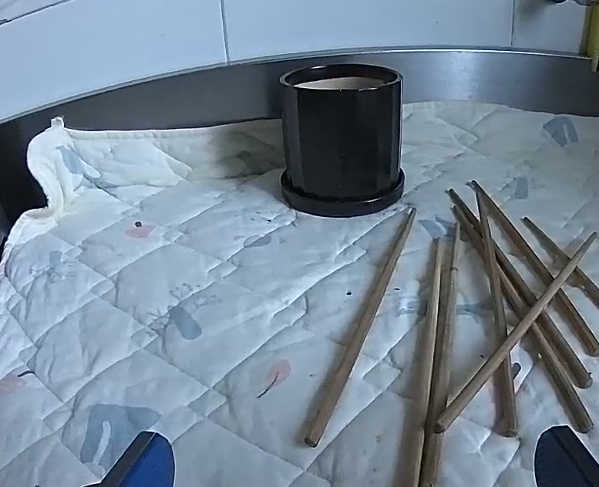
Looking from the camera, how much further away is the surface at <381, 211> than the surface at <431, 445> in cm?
20.1 centimeters
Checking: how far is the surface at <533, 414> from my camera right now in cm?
21.5 centimeters
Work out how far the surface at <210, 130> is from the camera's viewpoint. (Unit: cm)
47.6 centimeters
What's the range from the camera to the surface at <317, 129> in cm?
37.5 centimeters
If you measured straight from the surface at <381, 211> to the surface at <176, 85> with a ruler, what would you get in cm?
24.4 centimeters
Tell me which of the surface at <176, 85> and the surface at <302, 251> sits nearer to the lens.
the surface at <302, 251>
